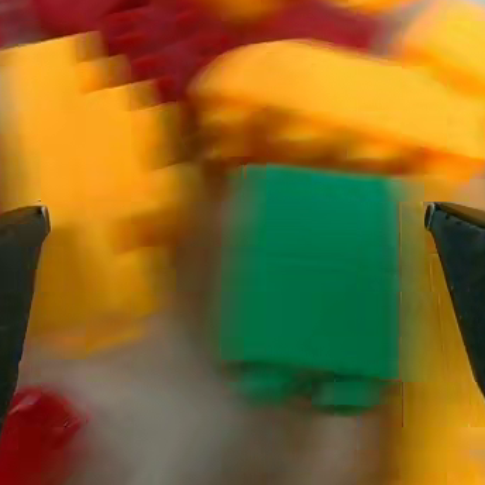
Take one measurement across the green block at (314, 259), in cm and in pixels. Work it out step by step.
True size ~ 4.4 cm
Edges: (301, 395), (323, 170)
Size in pixels = sqrt((323 - 301)**2 + (395 - 170)**2) = 226 px
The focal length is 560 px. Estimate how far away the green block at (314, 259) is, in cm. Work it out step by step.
Depth = focal length * true size / size in pixels = 560 * 4.4 / 226 = 10.9 cm
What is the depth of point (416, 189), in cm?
12.0
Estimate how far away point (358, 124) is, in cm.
11.6
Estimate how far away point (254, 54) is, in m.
0.12
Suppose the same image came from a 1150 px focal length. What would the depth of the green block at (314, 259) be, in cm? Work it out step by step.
Depth = focal length * true size / size in pixels = 1150 * 4.4 / 226 = 22.4 cm
